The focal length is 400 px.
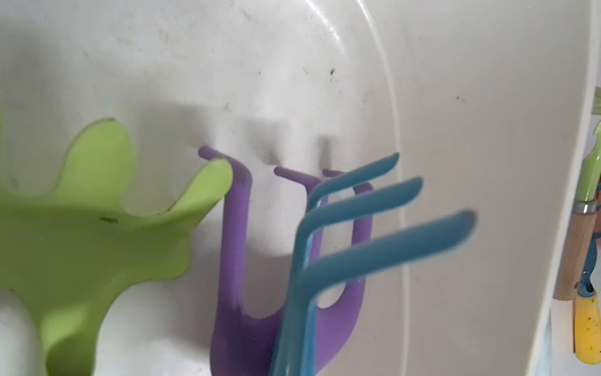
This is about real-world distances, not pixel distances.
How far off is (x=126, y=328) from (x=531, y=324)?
133 millimetres

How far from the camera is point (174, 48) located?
120 mm

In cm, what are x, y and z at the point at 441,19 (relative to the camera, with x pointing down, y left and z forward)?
(-5.8, -5.2, 16.8)

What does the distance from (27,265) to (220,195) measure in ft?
0.175

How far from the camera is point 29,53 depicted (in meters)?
0.095

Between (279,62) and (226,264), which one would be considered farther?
(279,62)

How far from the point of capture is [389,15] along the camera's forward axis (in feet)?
0.563

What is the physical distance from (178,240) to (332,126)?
0.264 ft

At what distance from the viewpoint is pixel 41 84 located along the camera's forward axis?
0.097 meters

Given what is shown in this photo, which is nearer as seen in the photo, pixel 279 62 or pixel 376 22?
pixel 279 62

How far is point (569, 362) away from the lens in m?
0.485

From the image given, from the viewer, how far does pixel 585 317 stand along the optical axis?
1.485ft

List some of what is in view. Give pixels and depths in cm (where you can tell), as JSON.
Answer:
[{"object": "green rake", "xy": [37, 230], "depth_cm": 9.2}, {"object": "purple rake", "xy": [233, 329]}]

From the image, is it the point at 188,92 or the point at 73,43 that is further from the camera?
the point at 188,92

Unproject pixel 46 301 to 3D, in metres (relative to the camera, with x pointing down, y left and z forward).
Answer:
(0.027, 0.066, 0.093)

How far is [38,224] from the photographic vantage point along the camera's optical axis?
0.093 metres

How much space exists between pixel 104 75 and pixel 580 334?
1.775 ft

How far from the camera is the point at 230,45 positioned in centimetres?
13.2
